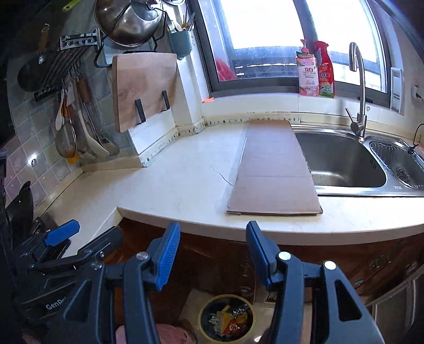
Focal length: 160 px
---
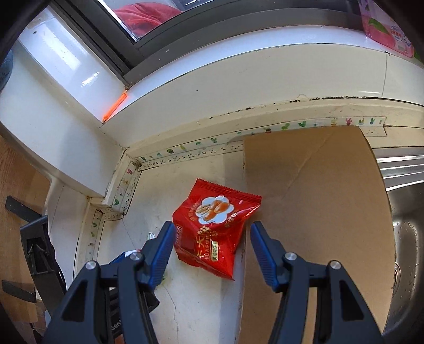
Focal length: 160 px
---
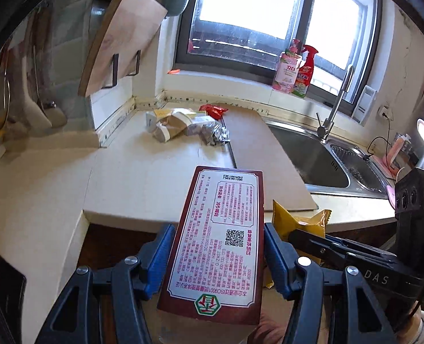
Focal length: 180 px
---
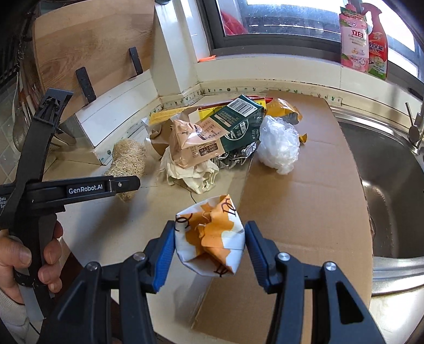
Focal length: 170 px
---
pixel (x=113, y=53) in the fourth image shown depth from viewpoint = 0.242 metres
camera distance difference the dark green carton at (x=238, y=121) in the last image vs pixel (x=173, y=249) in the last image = 0.067 metres
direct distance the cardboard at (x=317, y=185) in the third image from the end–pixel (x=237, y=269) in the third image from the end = 0.115 metres
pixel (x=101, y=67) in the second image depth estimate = 0.201 metres
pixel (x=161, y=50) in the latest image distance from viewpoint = 0.348 metres
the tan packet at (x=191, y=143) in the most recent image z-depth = 0.153 metres
